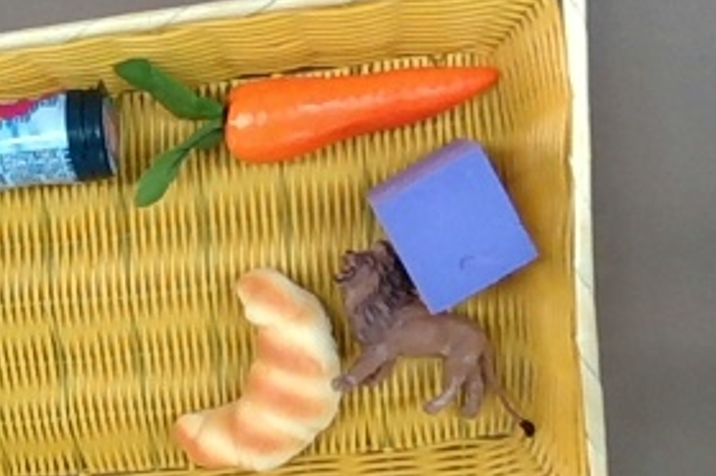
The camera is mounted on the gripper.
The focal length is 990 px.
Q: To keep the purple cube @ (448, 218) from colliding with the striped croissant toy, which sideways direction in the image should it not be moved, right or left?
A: left
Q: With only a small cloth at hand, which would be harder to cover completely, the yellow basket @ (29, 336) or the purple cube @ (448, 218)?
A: the yellow basket
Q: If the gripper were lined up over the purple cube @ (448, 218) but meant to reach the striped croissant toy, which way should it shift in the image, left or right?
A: left
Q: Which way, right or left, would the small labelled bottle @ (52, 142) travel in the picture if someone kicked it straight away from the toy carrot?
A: left
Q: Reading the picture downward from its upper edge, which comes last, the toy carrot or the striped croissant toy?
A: the striped croissant toy
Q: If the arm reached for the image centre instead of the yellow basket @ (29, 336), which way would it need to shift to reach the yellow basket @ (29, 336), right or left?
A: left
